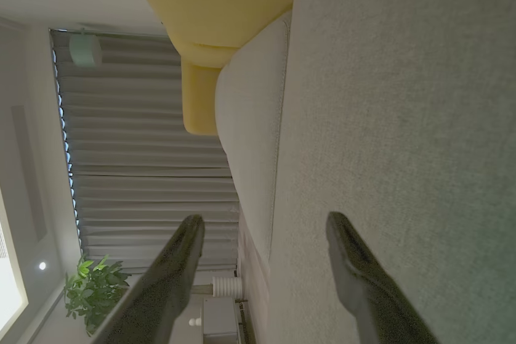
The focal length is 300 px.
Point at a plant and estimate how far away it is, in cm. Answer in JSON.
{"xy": [96, 289], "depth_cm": 318.2}
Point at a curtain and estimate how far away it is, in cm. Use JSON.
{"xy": [149, 156], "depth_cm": 360.5}
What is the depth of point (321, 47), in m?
0.244
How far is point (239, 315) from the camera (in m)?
3.090
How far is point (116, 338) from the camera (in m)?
0.063
